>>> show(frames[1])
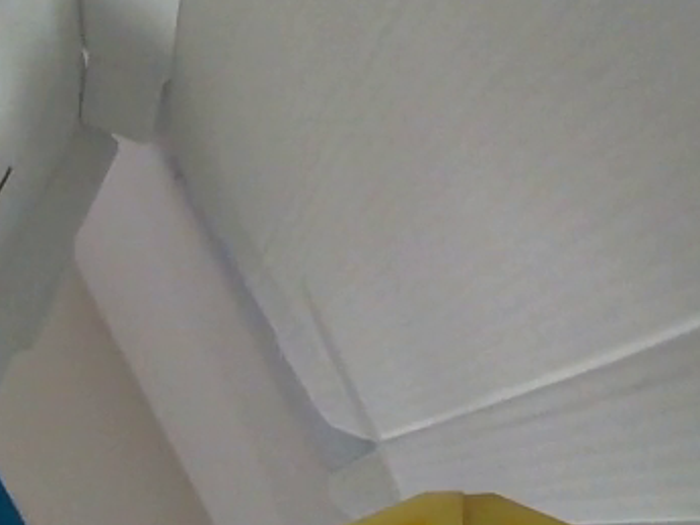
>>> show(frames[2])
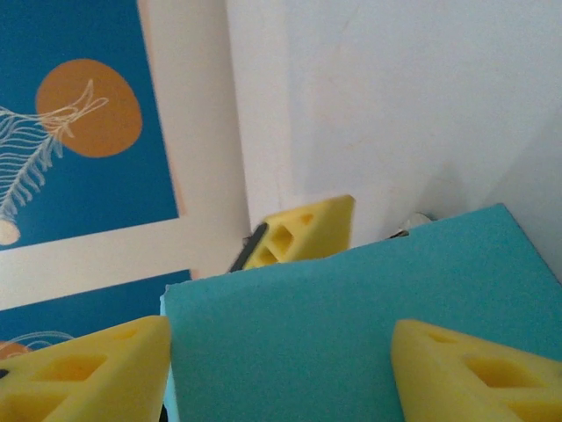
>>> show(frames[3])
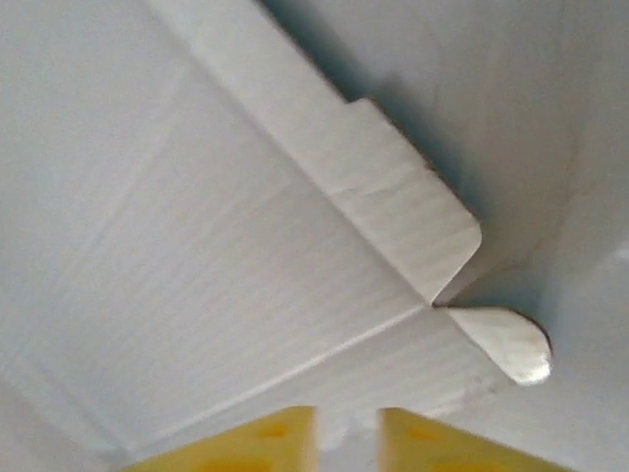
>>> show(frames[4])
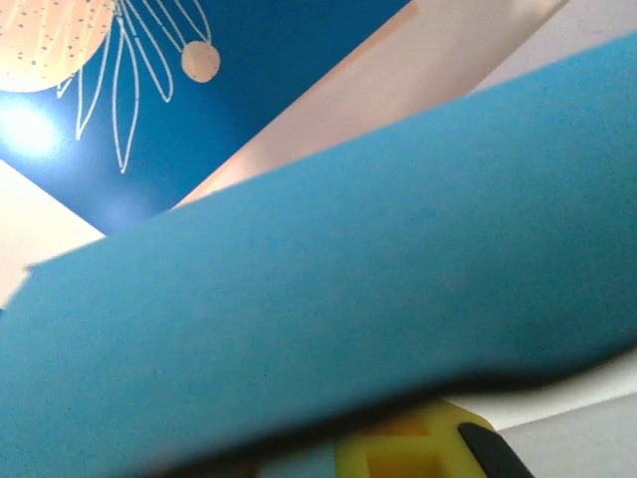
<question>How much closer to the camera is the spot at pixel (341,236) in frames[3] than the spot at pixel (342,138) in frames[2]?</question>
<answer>140 millimetres</answer>
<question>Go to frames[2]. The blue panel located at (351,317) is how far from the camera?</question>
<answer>98 millimetres</answer>
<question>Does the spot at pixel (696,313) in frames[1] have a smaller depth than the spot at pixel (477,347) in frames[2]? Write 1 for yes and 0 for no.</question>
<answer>0</answer>
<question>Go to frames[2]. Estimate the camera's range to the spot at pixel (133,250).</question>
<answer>692 millimetres</answer>
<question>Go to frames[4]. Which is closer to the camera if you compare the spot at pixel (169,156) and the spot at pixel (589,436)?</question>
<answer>the spot at pixel (589,436)</answer>
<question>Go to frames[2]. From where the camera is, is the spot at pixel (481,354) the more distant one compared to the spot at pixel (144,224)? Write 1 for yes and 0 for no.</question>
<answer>0</answer>
